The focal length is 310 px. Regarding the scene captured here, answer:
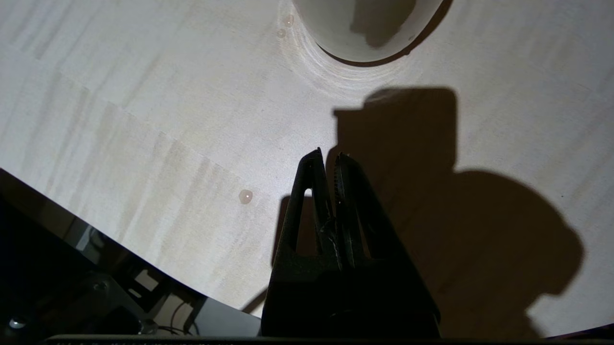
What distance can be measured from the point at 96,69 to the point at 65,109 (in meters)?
0.034

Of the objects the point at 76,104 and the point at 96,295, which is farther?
the point at 96,295

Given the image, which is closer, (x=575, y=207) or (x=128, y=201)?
(x=575, y=207)

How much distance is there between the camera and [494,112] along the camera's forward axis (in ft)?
0.515

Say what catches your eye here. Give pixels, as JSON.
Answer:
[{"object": "cup", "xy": [366, 27]}]

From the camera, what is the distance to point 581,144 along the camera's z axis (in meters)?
0.150

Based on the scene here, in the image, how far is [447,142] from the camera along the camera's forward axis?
0.541ft

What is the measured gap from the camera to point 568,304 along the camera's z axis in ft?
0.514

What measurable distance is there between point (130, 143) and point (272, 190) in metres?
0.094

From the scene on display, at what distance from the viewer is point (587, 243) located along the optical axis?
0.504 feet

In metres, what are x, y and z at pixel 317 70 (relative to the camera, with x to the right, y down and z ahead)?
(0.007, -0.056, 0.169)

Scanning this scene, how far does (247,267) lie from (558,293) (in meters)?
0.168

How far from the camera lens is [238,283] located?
18.7 centimetres

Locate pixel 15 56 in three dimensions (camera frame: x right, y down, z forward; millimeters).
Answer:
(-186, -76, 200)

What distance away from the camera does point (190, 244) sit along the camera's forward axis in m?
0.190

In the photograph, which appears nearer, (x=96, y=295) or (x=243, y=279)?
(x=243, y=279)

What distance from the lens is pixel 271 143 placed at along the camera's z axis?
177mm

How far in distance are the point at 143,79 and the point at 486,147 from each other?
197 mm
